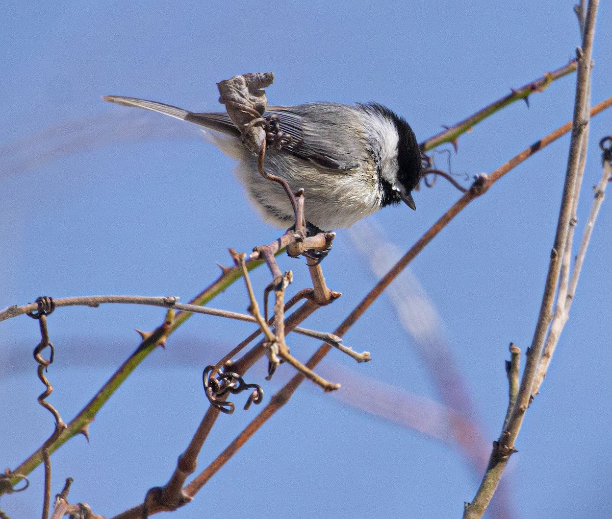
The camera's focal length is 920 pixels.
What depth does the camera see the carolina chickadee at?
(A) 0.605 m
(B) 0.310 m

(B) 0.310 m

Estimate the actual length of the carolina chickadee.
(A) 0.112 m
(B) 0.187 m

(A) 0.112 m

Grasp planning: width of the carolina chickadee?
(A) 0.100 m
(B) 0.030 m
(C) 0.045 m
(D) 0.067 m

(C) 0.045 m

